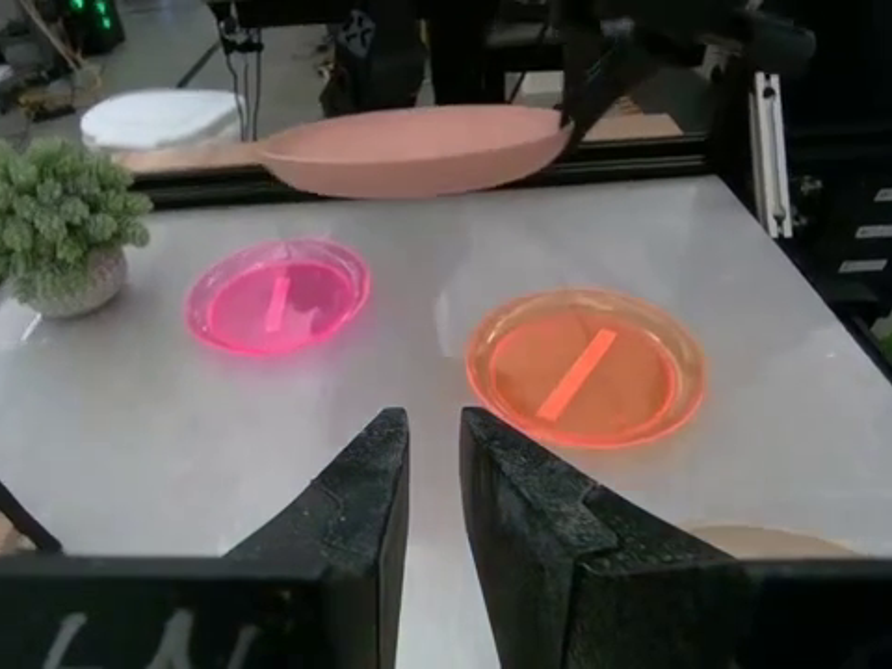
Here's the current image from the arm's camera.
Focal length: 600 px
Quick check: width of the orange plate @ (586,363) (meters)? Best guess: 0.158 m.
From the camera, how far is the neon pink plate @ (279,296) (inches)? Roughly 20.8 in.
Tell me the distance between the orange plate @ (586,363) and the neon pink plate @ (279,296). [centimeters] Around 26.2 cm, point to point.
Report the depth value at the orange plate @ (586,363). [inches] It's about 16.8 in away.
